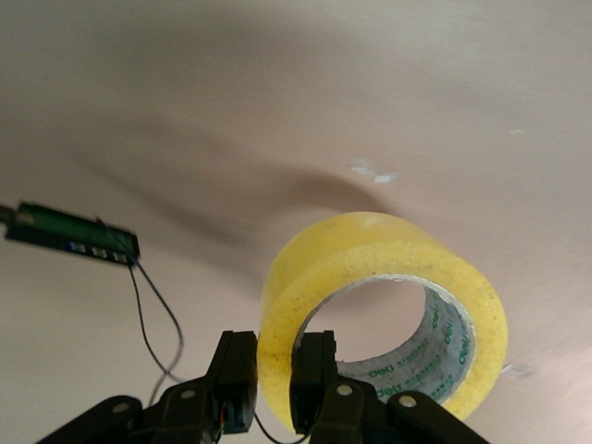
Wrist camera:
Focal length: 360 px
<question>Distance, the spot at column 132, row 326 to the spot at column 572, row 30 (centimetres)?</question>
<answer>34.7</answer>
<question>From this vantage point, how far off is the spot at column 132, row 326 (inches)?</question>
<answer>11.3</answer>
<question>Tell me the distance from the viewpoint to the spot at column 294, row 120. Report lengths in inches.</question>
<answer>8.2</answer>
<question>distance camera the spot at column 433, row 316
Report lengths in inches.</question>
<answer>6.8</answer>
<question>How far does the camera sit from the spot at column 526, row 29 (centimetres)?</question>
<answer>18.5</answer>
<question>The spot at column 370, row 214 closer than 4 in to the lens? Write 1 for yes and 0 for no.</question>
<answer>0</answer>
